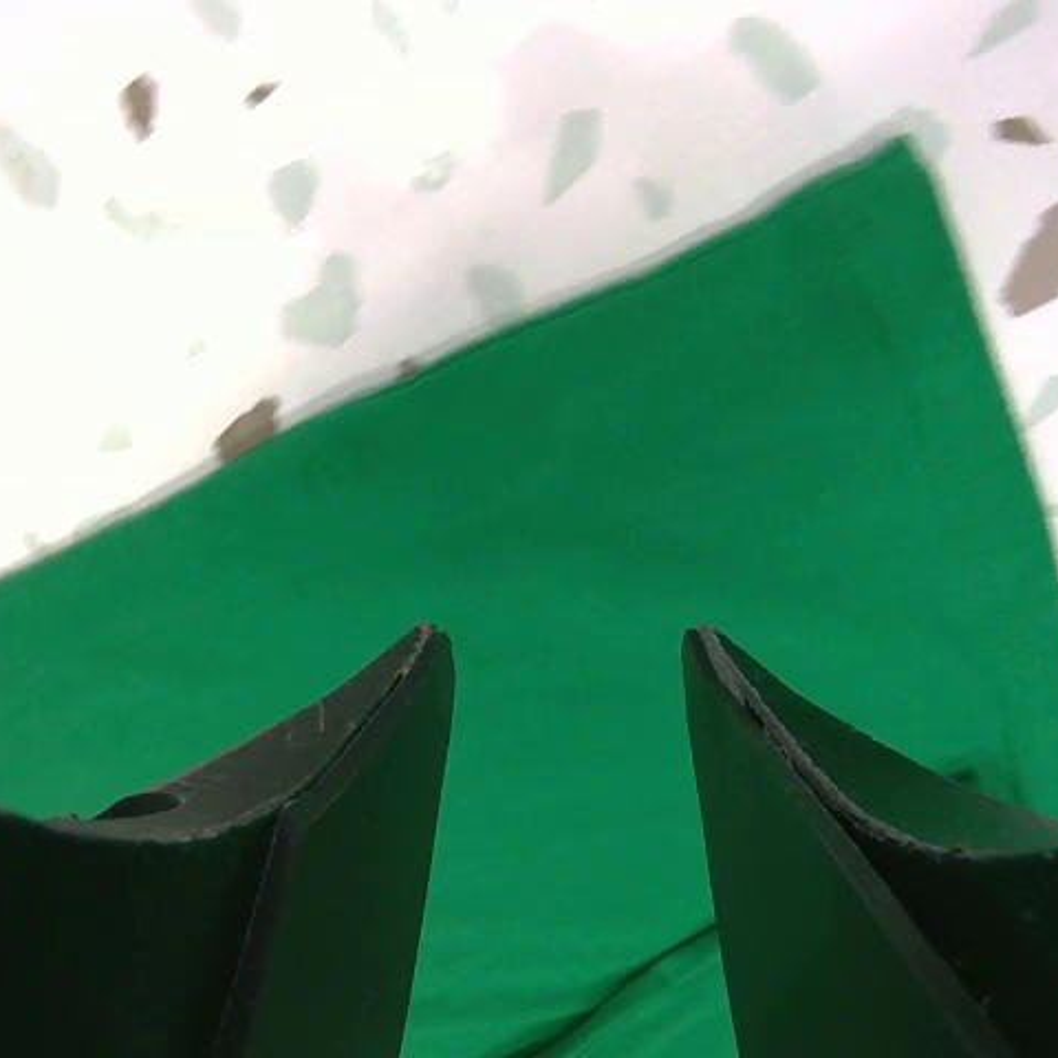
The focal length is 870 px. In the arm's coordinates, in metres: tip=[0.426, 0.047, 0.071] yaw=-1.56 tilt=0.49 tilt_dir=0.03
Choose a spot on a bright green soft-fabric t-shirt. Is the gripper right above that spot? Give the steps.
Bright green soft-fabric t-shirt: pixel (754, 441)
Where the gripper would land: (570, 523)
Offset right in the picture ≈ 0.041 m
Offset up in the picture ≈ 0.021 m
Picture right, in the arm's axes = (cos(yaw), sin(yaw)) = (cos(-1.56), sin(-1.56)) = (0.011, -1.000)
Picture up, in the arm's axes = (-sin(yaw), cos(yaw)) = (1.000, 0.011)
Move = offset right × picture right + offset up × picture up = 0.041 × (0.011, -1.000) + 0.021 × (1.000, 0.011) = (0.021, -0.041) m
Target = tip + move = (0.426, 0.047) + (0.021, -0.041) = (0.447, 0.006) m
Distance to move = √(0.021² + (-0.041)²) = 0.046 m
Lined up (within 0.02 m)? 0.046 ≥ 0.02, so no
